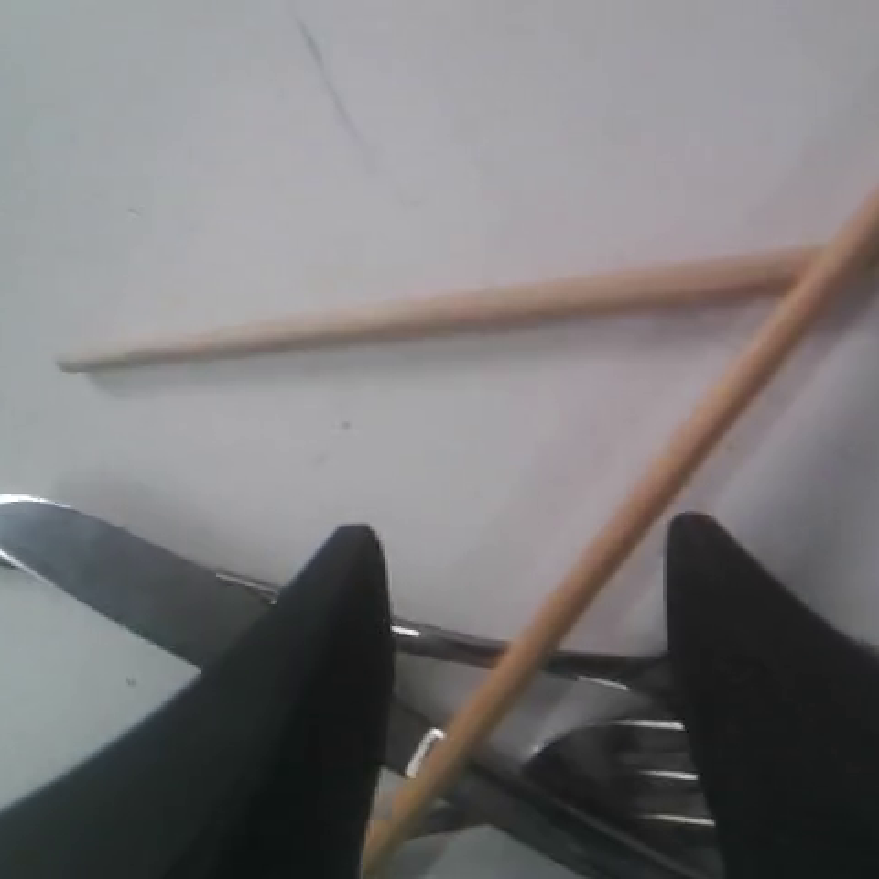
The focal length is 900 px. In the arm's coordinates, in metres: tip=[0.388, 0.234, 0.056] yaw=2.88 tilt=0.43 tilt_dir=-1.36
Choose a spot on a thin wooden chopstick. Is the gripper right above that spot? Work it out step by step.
Thin wooden chopstick: at (845, 257)
Going straight down, the gripper lands at: (552, 580)
Gap right in the image ≈ 0.051 m
Gap up in the image ≈ 0.060 m
Image right, in the arm's axes = (cos(yaw), sin(yaw)) = (cos(2.88), sin(2.88)) = (-0.966, 0.259)
Image up, in the arm's axes = (-sin(yaw), cos(yaw)) = (-0.259, -0.966)
Move = gap right × image right + gap up × image up = 0.051 × (-0.966, 0.259) + 0.060 × (-0.259, -0.966) = (-0.065, -0.045) m
New position = tip + move = (0.388, 0.234) + (-0.065, -0.045) = (0.323, 0.189) m
Distance to move = √((-0.065)² + (-0.045)²) = 0.079 m
Lined up (within 0.02 m)? 0.079 ≥ 0.02, so no
